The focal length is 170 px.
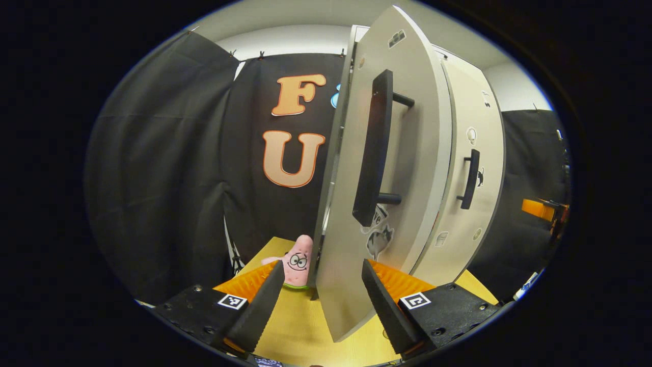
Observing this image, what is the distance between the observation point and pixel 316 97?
0.688m

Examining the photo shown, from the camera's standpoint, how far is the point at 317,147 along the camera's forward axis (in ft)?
2.355

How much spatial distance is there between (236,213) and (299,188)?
1.288 ft

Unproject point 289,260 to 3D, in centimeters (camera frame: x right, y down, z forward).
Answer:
(-11.6, 26.5, 46.4)

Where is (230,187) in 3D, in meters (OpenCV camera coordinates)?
(-0.482, 0.005, 0.731)

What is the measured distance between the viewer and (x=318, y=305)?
39.2cm

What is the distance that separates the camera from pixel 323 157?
0.724 meters

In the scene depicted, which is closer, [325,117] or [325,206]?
[325,206]

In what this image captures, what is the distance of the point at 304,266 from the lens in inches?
17.75

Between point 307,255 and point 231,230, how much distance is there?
597 mm

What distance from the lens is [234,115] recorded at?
0.674 metres

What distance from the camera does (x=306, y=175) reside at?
2.435 ft

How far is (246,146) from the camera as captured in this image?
730 mm

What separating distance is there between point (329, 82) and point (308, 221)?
0.823 metres

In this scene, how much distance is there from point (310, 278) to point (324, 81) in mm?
955

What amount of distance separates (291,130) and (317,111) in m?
0.163

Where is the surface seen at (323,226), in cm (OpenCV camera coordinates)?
(-0.5, 9.6, 34.3)

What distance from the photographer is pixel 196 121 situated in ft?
1.628

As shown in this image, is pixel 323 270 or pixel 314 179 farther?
pixel 314 179

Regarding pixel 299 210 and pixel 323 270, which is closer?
pixel 323 270

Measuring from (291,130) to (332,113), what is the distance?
211 mm
